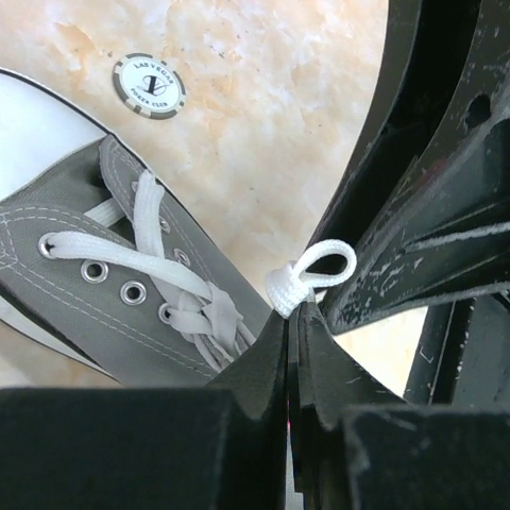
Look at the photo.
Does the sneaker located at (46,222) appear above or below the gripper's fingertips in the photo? In the photo, the sneaker located at (46,222) is above the gripper's fingertips.
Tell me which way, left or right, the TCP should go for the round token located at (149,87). Easy: left.
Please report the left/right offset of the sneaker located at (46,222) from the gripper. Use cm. From here, 8.7 centimetres to the left.
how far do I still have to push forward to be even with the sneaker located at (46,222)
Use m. Looks like 0.030 metres.
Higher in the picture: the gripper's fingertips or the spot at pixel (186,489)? The gripper's fingertips are higher in the picture.
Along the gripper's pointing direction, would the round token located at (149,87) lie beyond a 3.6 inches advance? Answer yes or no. yes
